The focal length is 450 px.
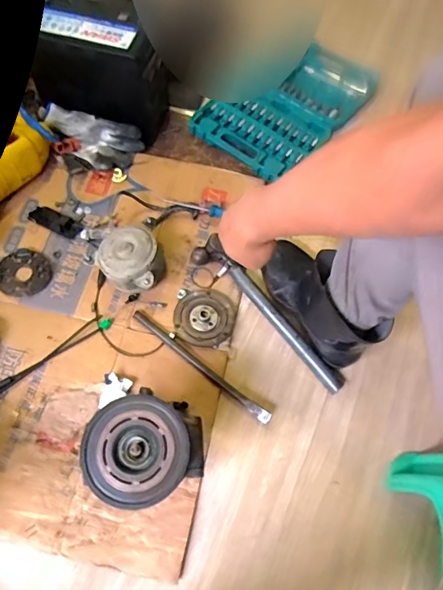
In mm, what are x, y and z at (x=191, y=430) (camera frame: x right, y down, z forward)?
(-36, 163, 539)

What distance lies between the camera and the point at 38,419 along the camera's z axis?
2.195 feet

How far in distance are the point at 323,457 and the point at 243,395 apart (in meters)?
0.149

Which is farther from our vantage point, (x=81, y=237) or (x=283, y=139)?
(x=283, y=139)

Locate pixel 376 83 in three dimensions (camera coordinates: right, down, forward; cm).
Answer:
(35.2, -47.9, 101.6)

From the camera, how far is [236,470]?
0.655 metres

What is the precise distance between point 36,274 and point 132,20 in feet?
1.500

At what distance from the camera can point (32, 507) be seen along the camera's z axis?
61.9cm

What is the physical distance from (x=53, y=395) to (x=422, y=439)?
1.897ft

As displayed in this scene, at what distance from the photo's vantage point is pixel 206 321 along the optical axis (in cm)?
73.4

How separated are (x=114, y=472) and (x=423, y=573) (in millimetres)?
461

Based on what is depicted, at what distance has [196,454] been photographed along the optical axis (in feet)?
1.752

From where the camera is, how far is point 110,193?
2.773 ft

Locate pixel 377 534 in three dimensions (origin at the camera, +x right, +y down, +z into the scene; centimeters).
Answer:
(21.9, 33.7, 63.1)

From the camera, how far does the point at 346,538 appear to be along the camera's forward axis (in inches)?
24.62

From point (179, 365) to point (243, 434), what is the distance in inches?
5.62

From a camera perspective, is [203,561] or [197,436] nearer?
[197,436]

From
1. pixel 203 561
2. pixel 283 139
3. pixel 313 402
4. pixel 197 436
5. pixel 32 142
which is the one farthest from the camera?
pixel 283 139

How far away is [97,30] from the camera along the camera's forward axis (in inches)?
29.38

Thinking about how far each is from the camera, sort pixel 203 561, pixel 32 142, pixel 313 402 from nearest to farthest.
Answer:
pixel 203 561 < pixel 313 402 < pixel 32 142

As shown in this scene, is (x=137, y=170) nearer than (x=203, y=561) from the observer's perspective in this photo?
No

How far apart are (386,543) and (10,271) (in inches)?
28.12

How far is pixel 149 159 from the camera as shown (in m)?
0.875
